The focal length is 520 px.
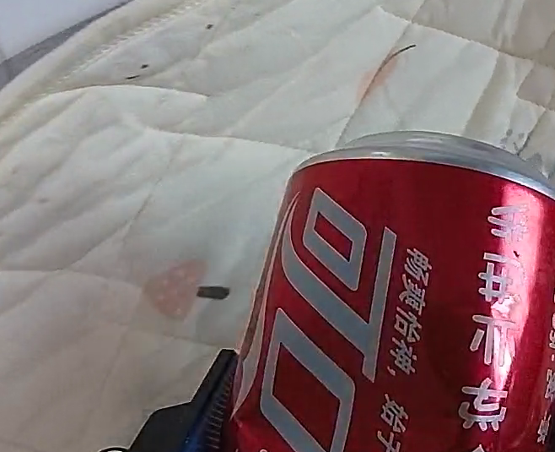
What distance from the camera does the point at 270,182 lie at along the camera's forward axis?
0.672 ft

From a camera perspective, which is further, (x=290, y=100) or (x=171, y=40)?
(x=290, y=100)

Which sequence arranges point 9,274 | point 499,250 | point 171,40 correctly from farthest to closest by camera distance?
point 9,274 → point 171,40 → point 499,250

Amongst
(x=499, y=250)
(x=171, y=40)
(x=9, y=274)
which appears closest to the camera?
(x=499, y=250)

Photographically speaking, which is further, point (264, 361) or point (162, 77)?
point (162, 77)

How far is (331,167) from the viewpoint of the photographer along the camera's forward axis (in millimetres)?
90

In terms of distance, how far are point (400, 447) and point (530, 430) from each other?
0.88 inches

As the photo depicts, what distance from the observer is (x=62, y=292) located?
0.196 m

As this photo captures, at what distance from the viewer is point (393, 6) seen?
0.194m

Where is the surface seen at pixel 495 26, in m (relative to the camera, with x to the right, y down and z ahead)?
(0.089, -0.085, 0.195)

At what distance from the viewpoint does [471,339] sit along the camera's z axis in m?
0.070

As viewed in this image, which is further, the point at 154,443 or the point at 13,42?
the point at 13,42

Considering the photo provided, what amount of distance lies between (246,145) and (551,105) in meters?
0.128

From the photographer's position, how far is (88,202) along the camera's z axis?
184 mm

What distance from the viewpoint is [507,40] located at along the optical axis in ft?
0.642

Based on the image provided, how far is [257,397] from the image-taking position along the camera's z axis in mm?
86

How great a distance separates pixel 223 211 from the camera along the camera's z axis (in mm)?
202

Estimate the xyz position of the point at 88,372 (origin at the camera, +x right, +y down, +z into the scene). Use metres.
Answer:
(-0.078, 0.057, 0.196)

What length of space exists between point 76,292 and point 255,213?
0.080 meters

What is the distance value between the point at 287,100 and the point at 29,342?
143 mm

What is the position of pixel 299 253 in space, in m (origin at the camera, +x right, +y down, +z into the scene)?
(0.004, 0.005, 0.089)

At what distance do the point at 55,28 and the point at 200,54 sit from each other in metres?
0.060

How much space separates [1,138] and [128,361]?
9.7 cm
